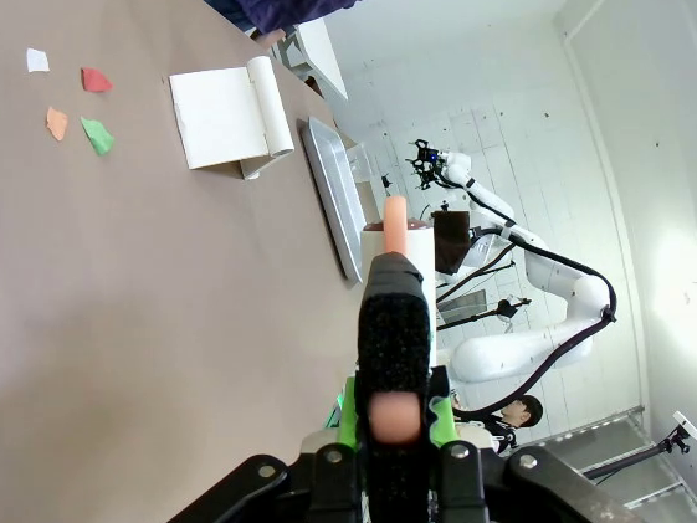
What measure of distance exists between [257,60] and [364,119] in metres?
3.761

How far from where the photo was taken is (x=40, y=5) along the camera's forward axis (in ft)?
0.829

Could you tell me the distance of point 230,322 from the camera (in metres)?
0.451

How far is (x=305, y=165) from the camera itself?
2.793ft

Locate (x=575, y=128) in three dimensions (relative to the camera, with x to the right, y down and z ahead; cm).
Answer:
(219.8, -128.3, 385.2)

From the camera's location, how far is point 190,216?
429mm

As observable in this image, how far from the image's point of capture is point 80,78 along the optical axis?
0.979ft

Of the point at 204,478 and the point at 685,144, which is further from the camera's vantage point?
the point at 685,144

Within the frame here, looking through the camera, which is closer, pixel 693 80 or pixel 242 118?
pixel 242 118

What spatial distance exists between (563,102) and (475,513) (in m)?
4.578

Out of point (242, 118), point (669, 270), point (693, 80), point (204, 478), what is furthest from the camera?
point (669, 270)

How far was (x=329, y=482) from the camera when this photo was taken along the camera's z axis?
0.298 ft

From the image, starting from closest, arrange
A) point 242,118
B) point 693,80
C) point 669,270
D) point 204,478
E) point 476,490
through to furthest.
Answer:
point 476,490
point 204,478
point 242,118
point 693,80
point 669,270

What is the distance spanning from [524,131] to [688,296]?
2138 millimetres

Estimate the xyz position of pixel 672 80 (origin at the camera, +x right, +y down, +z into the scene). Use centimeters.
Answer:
(244.4, -136.5, 257.5)

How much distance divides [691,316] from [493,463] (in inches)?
163.86

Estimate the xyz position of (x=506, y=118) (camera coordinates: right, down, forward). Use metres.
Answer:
(1.480, -1.340, 3.913)

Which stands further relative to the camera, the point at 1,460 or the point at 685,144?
the point at 685,144

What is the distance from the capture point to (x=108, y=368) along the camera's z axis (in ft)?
0.907

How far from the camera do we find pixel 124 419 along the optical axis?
0.274 m

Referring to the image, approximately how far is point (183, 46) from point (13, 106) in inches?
11.50

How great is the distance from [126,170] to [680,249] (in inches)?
158.43

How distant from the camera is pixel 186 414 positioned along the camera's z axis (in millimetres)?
340
